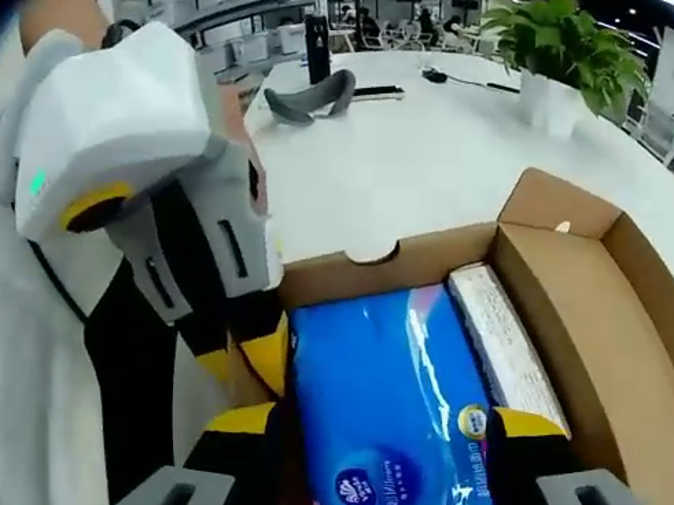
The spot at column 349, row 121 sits 49.0 cm from the camera.
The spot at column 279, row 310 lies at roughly 13.4 cm from the camera.
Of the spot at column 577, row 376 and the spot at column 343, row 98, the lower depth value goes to the spot at column 577, row 376.
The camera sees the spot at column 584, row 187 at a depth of 32.1 cm.
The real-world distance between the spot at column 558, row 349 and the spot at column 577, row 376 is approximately 1.8 cm.
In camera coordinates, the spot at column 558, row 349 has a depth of 10.3 cm.
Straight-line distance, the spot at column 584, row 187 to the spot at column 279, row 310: 46.4 cm.
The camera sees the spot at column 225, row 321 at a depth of 12.6 cm.
